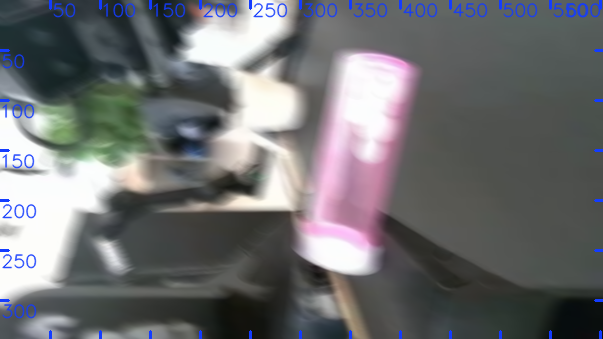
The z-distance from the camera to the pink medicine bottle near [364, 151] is 8.7cm.
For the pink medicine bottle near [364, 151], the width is 2.2cm.
